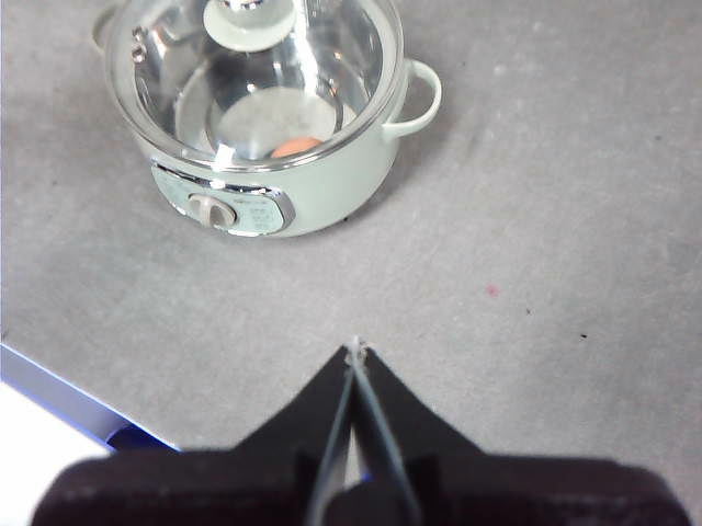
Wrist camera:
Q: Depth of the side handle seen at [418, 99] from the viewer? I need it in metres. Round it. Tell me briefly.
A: 0.55 m.
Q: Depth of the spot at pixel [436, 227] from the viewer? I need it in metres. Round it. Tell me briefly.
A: 0.49 m.
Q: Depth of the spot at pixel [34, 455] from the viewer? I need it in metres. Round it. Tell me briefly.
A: 0.42 m.
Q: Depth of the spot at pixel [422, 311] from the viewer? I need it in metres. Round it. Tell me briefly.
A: 0.46 m.
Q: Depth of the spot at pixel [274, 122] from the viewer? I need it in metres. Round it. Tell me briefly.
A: 0.50 m.
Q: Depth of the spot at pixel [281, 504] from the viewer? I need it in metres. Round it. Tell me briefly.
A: 0.05 m.
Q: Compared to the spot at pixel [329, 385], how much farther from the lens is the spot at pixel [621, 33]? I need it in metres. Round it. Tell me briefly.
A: I'd say 0.48 m.
